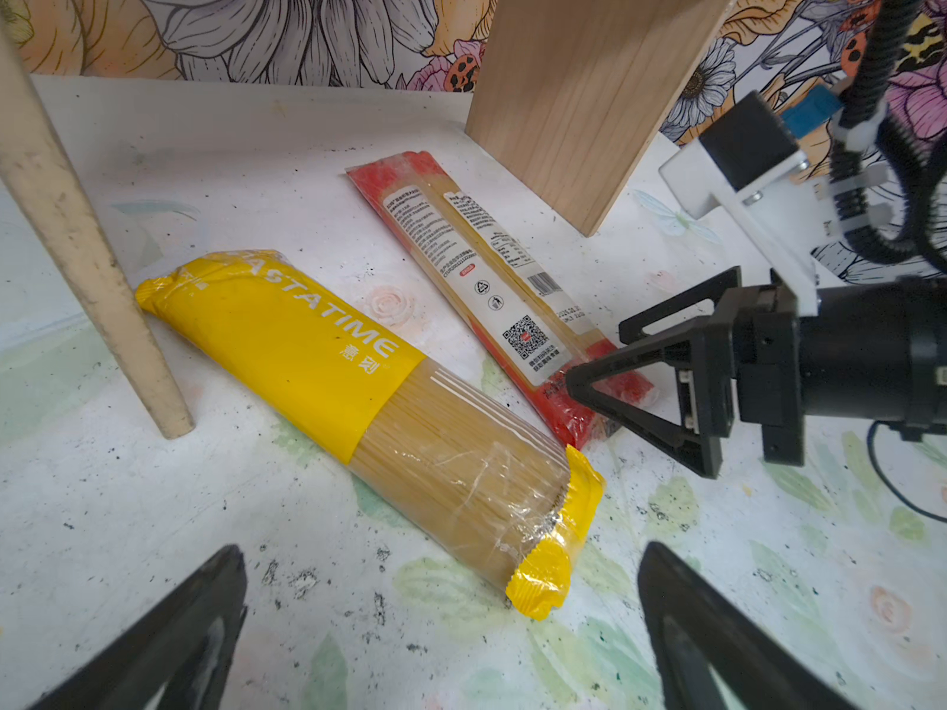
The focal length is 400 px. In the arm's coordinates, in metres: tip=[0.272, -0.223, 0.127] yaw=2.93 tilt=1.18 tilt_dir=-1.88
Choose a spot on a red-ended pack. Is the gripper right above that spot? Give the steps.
Red-ended pack: pixel (496, 289)
Where the gripper would land: (382, 638)
Error right in the picture ≈ 0.061 m
Error up in the picture ≈ 0.192 m
Picture right, in the arm's axes = (cos(yaw), sin(yaw)) = (cos(2.93), sin(2.93)) = (-0.978, 0.210)
Picture up, in the arm's axes = (-sin(yaw), cos(yaw)) = (-0.210, -0.978)
Move = error right · picture right + error up · picture up = 0.061 · (-0.978, 0.210) + 0.192 · (-0.210, -0.978) = (-0.100, -0.175) m
New position = tip + move = (0.272, -0.223) + (-0.100, -0.175) = (0.172, -0.398) m
Distance to move = √((-0.100)² + (-0.175)²) = 0.202 m
Lined up (within 0.02 m)? 0.202 ≥ 0.02, so no
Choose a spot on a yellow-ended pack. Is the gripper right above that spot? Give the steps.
Yellow-ended pack: pixel (357, 394)
Where the gripper would land: (382, 638)
Error right in the picture ≈ -0.025 m
Error up in the picture ≈ 0.095 m
Picture right, in the arm's axes = (cos(yaw), sin(yaw)) = (cos(2.93), sin(2.93)) = (-0.978, 0.210)
Picture up, in the arm's axes = (-sin(yaw), cos(yaw)) = (-0.210, -0.978)
Move = error right · picture right + error up · picture up = -0.025 · (-0.978, 0.210) + 0.095 · (-0.210, -0.978) = (0.005, -0.098) m
New position = tip + move = (0.272, -0.223) + (0.005, -0.098) = (0.277, -0.321) m
Distance to move = √(0.005² + (-0.098)²) = 0.098 m
Lined up (within 0.02 m)? 0.098 ≥ 0.02, so no
